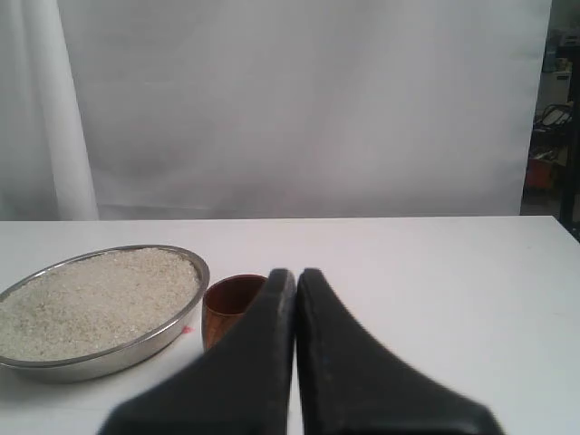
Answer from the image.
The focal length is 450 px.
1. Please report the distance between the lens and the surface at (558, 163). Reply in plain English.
Its depth is about 108.0 inches.
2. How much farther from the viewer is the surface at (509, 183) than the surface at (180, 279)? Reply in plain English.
That's about 9.8 inches.
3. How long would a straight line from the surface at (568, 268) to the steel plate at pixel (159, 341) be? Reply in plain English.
About 18.6 inches.
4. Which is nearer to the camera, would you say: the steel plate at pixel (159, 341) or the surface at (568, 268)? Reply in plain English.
Should be the steel plate at pixel (159, 341).
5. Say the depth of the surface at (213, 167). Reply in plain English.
The camera is 33.9 inches from the surface at (213, 167).
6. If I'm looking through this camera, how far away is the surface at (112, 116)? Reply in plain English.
33.5 inches, roughly.
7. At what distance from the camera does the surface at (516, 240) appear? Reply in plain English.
It's 24.1 inches away.
